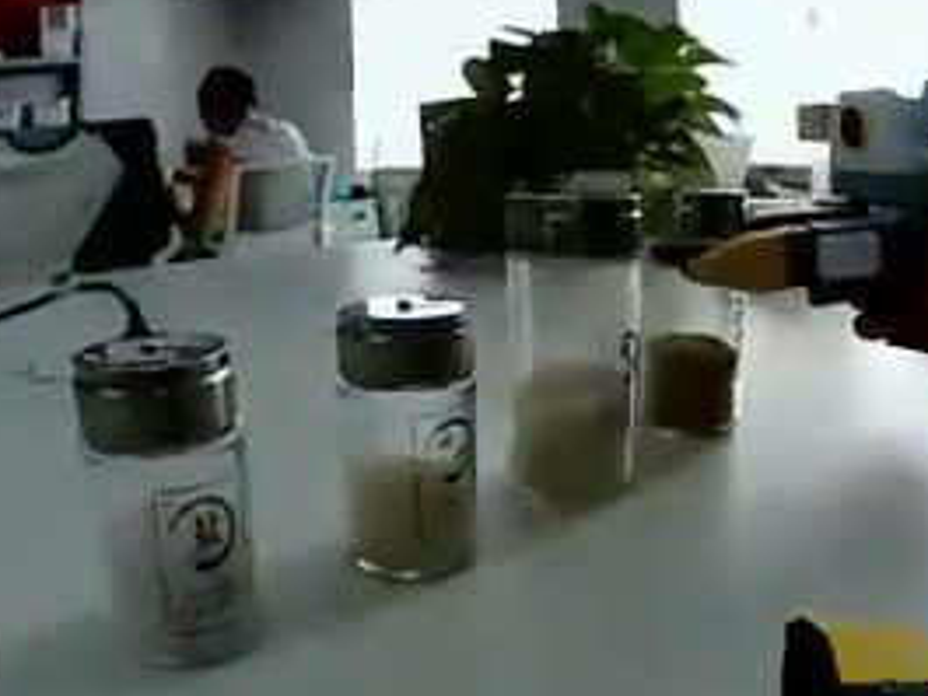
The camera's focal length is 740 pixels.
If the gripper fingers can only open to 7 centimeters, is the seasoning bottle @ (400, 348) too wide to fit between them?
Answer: no
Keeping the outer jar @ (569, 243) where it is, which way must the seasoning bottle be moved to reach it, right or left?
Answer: right
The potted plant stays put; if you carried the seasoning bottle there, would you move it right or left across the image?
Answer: right
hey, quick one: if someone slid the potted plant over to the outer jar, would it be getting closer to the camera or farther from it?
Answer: closer
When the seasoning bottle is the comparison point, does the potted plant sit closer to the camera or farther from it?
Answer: farther
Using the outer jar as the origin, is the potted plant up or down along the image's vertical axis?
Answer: up
